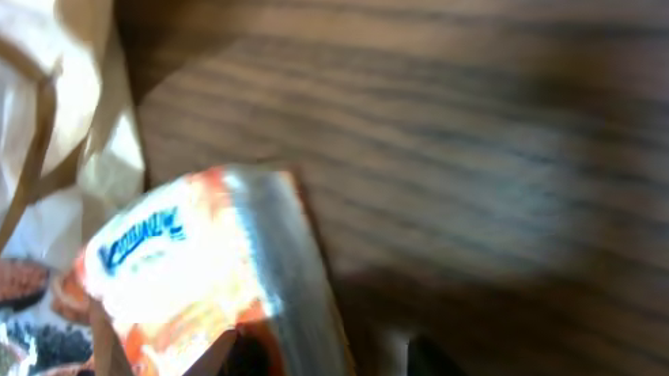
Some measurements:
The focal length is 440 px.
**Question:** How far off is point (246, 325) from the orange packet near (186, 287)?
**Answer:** 0.6 inches.

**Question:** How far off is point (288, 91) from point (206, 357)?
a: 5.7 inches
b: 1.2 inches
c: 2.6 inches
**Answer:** c

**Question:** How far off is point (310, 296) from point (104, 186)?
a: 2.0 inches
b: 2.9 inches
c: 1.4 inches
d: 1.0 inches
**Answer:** b

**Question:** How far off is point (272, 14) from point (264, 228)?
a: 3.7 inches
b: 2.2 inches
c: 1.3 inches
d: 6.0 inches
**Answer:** b

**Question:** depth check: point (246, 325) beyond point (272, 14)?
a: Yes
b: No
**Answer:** b

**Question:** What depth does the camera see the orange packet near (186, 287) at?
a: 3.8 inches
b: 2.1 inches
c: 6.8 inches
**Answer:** a

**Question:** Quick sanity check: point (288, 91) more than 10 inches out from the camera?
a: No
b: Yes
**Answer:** a

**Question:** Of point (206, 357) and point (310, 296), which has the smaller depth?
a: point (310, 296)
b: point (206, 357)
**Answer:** b

